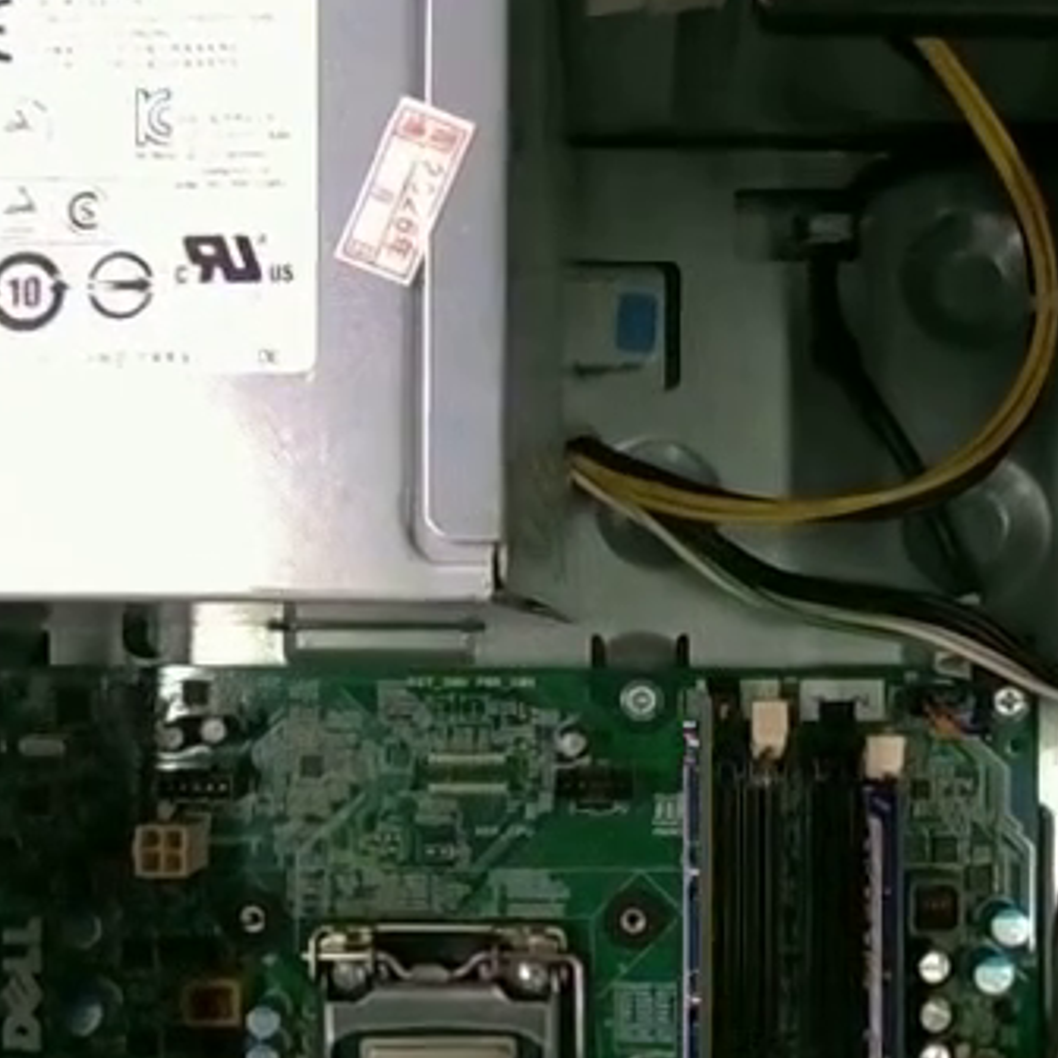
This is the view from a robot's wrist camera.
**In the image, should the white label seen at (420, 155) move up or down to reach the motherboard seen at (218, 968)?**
down

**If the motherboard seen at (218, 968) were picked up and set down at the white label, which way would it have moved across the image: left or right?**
right

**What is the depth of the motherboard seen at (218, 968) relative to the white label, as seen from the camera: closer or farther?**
farther

